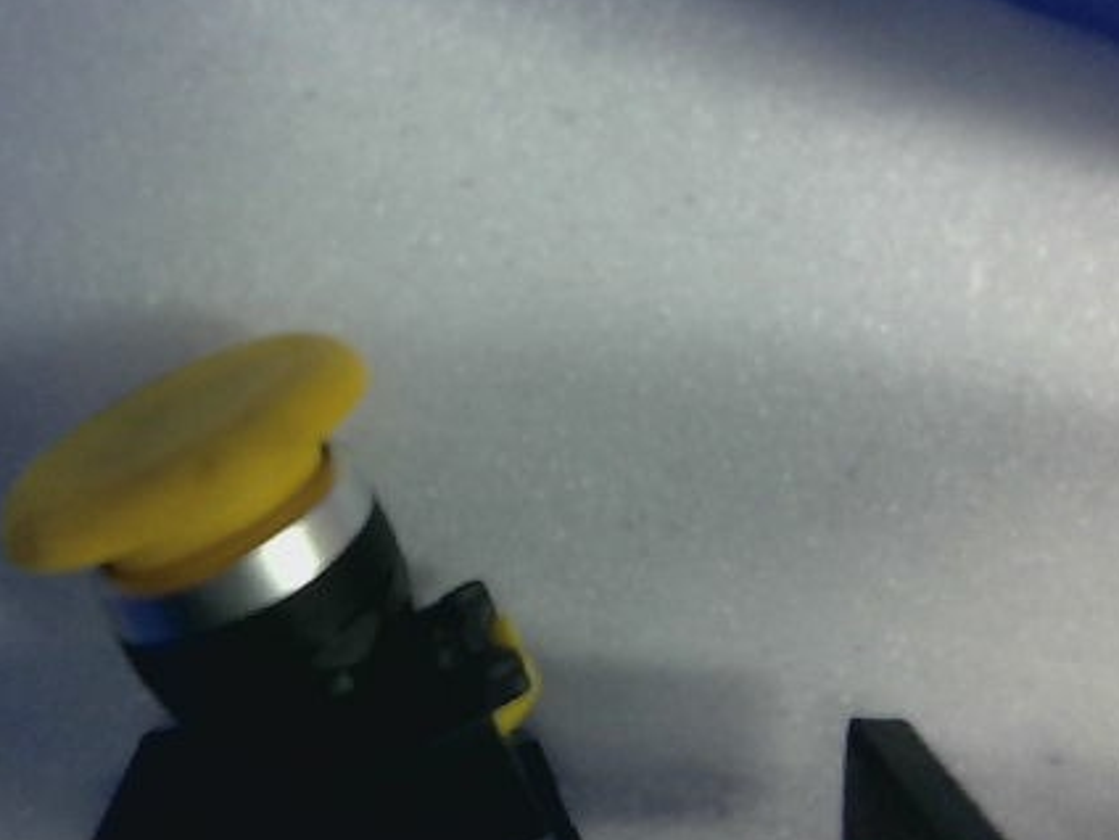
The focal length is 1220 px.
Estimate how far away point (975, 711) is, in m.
0.161
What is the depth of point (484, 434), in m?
0.151
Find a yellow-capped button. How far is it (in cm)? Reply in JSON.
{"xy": [201, 463], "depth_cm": 11.5}
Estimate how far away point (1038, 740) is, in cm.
16.3
